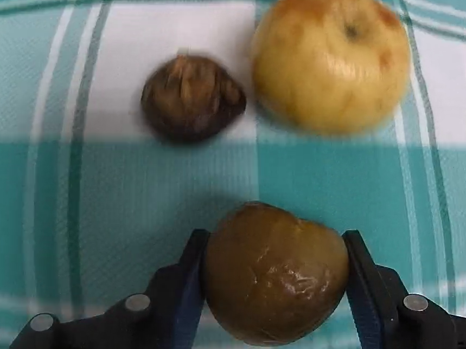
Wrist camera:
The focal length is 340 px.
Q1. Scanning the photo from its left edge to its right, does the centre come after or before the yellow apple?
(1) before
(2) after
A1. (1)

Q2. Is pulling the dark wrinkled fruit near (191, 97) to the right in the photo a way to move it away from the yellow apple?
(1) yes
(2) no
A2. (2)

Q3. Should a gripper that must stay clear of the brown-green round fruit near (275, 276) avoid moving left from the dark wrinkled fruit near (191, 97), as seen by the camera?
(1) yes
(2) no
A3. (2)

Q4. If your eyes travel down the frame, which of the brown-green round fruit near (275, 276) or the yellow apple is the final one they meet?
(1) the brown-green round fruit
(2) the yellow apple
A4. (1)

Q5. If the items were numbered upward starting from the bottom of the picture, which of the brown-green round fruit near (275, 276) or the dark wrinkled fruit near (191, 97) gets the smaller number?
(1) the brown-green round fruit
(2) the dark wrinkled fruit
A5. (1)

